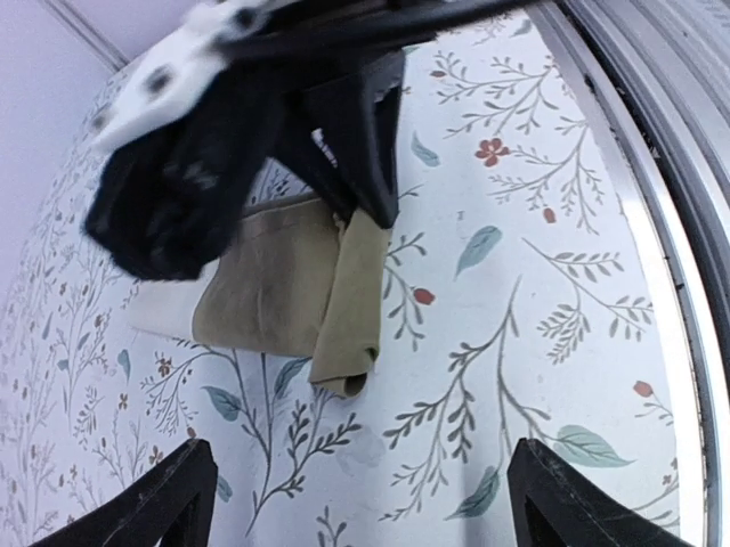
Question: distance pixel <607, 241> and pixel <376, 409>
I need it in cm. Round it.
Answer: I get 13 cm.

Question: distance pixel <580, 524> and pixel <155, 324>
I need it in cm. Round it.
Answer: I get 26 cm.

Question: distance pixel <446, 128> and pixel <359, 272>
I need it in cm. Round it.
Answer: I get 11 cm.

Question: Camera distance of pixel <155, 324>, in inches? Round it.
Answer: I'd say 9 in.

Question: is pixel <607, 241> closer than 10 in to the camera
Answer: yes

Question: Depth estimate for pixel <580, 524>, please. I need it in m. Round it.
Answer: Approximately 0.06 m.

